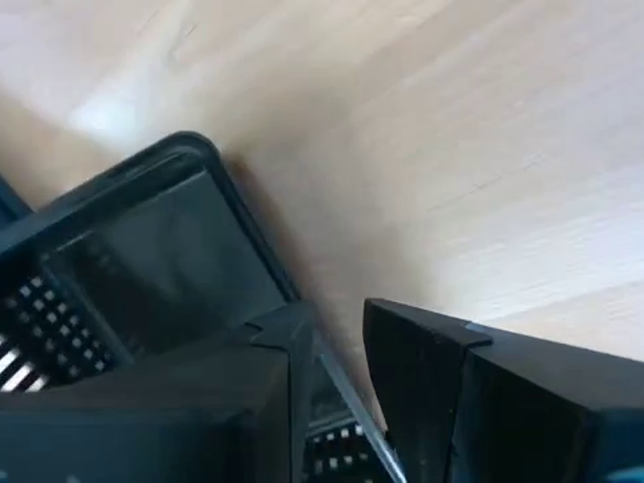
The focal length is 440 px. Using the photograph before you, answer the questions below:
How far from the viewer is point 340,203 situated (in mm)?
156

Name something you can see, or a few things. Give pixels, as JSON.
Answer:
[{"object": "black basket", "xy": [87, 295]}]

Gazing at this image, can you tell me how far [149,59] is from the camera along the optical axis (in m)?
0.15

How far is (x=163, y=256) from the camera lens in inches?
6.81

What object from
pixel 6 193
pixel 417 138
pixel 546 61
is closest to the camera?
pixel 546 61

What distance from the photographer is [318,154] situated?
0.484ft

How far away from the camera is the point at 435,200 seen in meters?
0.14

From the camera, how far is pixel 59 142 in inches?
7.26

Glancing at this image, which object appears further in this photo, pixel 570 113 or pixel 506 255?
pixel 506 255

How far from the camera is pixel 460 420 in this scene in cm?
6.6

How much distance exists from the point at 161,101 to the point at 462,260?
122 millimetres

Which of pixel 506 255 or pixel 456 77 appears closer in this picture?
pixel 456 77

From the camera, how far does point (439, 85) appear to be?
12.3 centimetres

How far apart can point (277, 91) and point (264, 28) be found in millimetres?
19

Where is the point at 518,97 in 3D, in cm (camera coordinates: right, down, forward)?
(5.2, -3.8, 11.9)

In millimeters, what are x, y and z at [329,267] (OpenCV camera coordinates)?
(3, 10, 174)

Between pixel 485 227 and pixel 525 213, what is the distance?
0.040 ft
